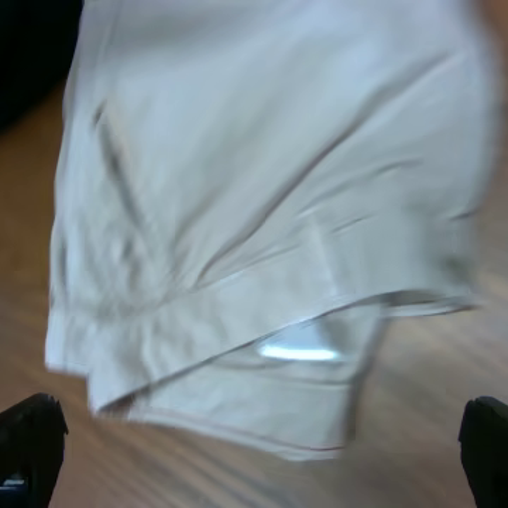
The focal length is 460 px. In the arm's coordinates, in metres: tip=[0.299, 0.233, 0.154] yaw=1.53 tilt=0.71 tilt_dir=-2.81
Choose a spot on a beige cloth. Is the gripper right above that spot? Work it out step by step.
Beige cloth: pixel (275, 161)
Spot straight below the gripper: (350, 384)
Error right in the picture ~ -0.034 m
Error up in the picture ~ 0.119 m
Picture right, in the arm's axes = (cos(yaw), sin(yaw)) = (cos(1.53), sin(1.53)) = (0.041, 0.999)
Picture up, in the arm's axes = (-sin(yaw), cos(yaw)) = (-0.999, 0.041)
Move = error right * picture right + error up * picture up = -0.034 * (0.041, 0.999) + 0.119 * (-0.999, 0.041) = (-0.120, -0.029) m
Target = tip + move = (0.299, 0.233) + (-0.120, -0.029) = (0.179, 0.204) m
Length of the move = sqrt((-0.120)**2 + (-0.029)**2) = 0.123 m
Lined up (within 0.02 m)? 0.123 >= 0.02, so no
